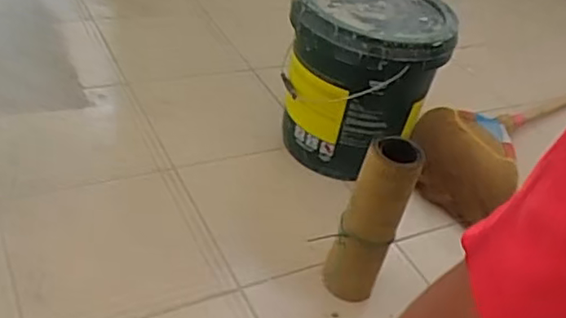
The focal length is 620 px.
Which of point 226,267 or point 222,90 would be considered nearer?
point 226,267

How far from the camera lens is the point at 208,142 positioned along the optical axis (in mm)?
1302

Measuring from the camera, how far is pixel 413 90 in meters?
1.128

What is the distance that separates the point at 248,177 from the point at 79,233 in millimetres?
337

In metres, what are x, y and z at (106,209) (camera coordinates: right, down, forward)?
(-0.311, 0.088, 1.119)

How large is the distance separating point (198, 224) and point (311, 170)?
0.278 meters

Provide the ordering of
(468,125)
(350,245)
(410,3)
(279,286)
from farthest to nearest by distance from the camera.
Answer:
(468,125) > (410,3) > (279,286) > (350,245)

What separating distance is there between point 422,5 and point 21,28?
40.14 inches

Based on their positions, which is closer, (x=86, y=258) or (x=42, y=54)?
(x=86, y=258)

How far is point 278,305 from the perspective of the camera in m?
0.984

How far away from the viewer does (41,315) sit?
90.8 cm

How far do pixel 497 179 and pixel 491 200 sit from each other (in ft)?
0.283

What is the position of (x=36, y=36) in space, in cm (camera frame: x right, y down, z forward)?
(-62.1, -31.0, 159.1)

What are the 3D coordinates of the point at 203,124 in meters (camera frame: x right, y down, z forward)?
(-0.173, -0.076, 1.363)

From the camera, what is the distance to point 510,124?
150.0cm

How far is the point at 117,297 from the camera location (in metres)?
0.960

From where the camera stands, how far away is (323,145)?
48.14 inches

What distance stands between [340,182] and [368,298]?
0.300 metres

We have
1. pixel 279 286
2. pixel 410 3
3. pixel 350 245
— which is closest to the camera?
pixel 350 245

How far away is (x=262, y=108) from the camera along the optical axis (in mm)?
1453

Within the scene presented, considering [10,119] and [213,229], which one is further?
[10,119]

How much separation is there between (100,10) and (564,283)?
1693 mm

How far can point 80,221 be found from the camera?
1080 mm
